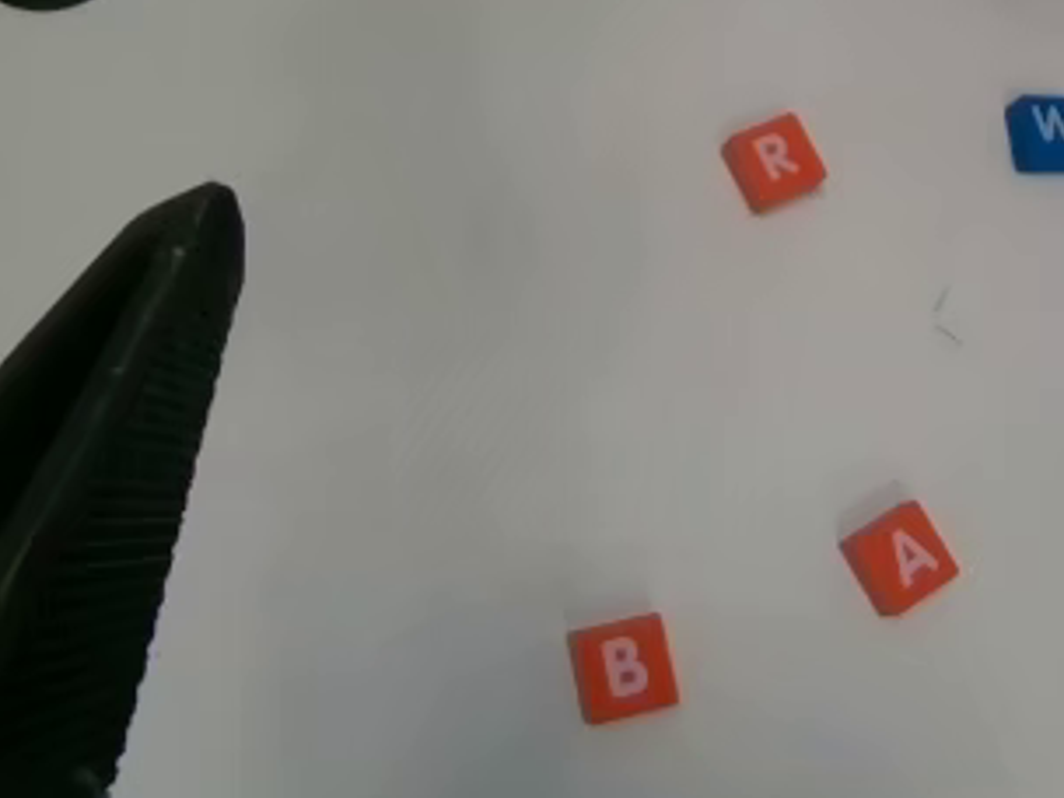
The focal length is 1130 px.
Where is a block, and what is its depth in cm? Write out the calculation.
Location: (617, 652)
Edge pixels: (574, 680), (669, 658)
Size in the image = √((669 − 574)² + (680 − 658)²) = 98 px
Physical size ≈ 3.2 cm
Depth = focal length × physical size ÷ size in the image = 1130 × 3.2 ÷ 98 = 36.9 cm
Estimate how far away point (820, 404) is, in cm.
42.3
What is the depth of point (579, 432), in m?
0.40
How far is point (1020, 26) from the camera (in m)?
0.50
